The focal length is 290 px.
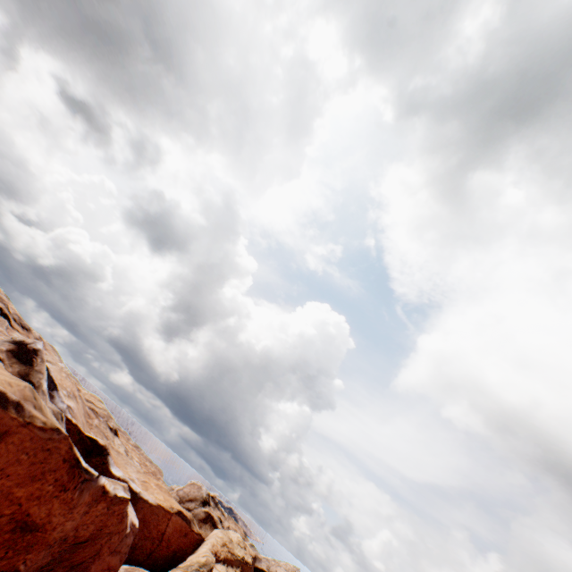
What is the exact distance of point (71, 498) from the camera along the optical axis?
1171 cm

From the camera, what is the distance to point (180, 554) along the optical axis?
30.2m

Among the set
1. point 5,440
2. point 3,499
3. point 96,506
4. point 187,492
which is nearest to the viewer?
point 5,440

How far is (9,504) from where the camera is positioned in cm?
956

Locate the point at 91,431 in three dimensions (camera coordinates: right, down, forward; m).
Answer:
(-23.85, 17.82, 35.09)

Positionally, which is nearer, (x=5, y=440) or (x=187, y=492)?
(x=5, y=440)

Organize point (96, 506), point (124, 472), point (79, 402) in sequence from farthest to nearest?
1. point (79, 402)
2. point (124, 472)
3. point (96, 506)

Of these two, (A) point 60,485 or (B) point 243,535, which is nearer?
(A) point 60,485

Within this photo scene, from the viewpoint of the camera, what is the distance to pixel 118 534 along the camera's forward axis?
56.9 ft

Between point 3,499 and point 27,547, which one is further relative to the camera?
point 27,547

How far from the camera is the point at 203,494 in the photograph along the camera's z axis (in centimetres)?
4788

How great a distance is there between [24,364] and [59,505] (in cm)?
1530

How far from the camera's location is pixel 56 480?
1073 centimetres

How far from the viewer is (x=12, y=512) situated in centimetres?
981

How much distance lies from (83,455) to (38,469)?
23.3 metres

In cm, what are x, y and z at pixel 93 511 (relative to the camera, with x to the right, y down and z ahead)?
(-942, 1104, 1399)

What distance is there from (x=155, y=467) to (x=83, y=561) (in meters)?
52.2

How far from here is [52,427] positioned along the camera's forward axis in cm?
1002

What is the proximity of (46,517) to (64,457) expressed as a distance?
2.76m

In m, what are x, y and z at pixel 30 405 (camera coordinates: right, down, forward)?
(-8.55, 4.00, 9.59)

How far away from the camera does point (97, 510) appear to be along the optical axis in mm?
14281

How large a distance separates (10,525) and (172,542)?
2663 centimetres

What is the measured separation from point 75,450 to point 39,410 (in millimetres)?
2432
